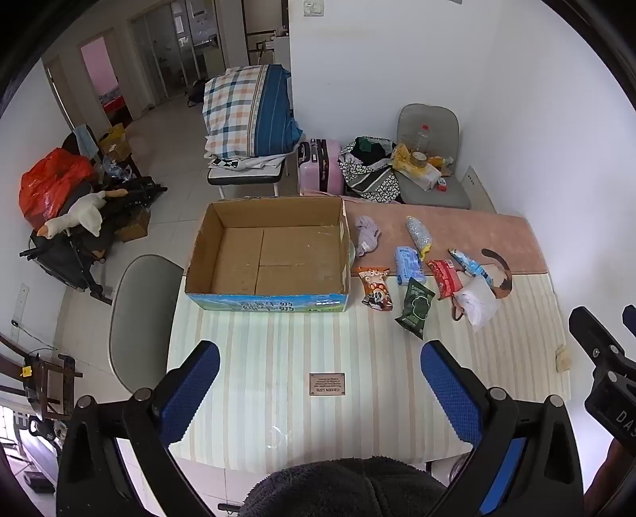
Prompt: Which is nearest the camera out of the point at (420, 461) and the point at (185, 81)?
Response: the point at (420, 461)

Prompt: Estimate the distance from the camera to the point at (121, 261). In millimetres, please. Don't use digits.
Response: one thousand four hundred forty-seven millimetres

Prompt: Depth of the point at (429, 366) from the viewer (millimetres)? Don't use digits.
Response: ninety-eight millimetres

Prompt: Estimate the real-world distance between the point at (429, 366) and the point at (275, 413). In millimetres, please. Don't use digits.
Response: four hundred fifty-two millimetres

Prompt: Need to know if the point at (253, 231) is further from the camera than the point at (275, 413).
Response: yes

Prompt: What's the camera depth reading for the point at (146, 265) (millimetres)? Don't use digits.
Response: five hundred twelve millimetres

